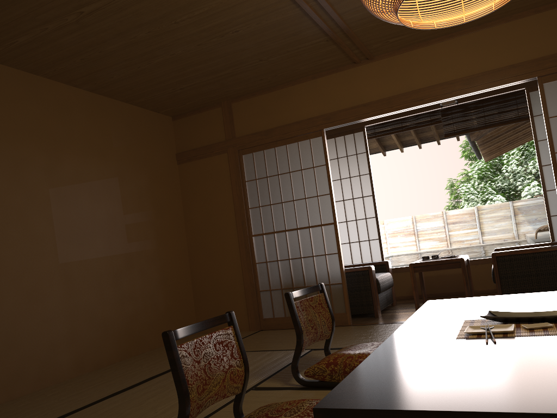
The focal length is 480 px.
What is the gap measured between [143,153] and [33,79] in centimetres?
132

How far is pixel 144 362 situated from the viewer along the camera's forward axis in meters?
4.17

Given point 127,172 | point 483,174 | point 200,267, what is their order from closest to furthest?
point 127,172 < point 200,267 < point 483,174

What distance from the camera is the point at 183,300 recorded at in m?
5.29

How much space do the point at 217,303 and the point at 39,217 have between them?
2141mm

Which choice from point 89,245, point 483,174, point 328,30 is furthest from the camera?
point 483,174

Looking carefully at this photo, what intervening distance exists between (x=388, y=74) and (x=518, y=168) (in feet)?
39.2

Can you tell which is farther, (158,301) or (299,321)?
(158,301)

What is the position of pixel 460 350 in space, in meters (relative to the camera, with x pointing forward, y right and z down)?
(1.71, 0.64, 0.47)

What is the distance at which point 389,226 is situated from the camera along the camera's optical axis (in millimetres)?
12265

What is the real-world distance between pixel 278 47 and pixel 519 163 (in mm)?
14081

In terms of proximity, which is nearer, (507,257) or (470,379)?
(470,379)

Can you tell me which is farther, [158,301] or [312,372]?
[158,301]

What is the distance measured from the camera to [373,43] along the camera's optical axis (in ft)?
14.0

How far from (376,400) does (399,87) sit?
12.2ft

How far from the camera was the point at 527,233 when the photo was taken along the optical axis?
1090 centimetres

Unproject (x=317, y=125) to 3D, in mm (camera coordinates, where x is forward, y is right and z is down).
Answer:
(4798, 392, -927)

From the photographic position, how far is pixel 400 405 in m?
1.23

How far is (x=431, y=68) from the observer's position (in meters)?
4.34

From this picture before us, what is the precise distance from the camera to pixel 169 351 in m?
1.79

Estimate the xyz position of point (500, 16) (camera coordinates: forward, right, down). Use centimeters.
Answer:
(404, 185, -169)

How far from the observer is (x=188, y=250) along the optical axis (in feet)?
18.0

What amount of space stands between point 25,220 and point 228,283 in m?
2.19
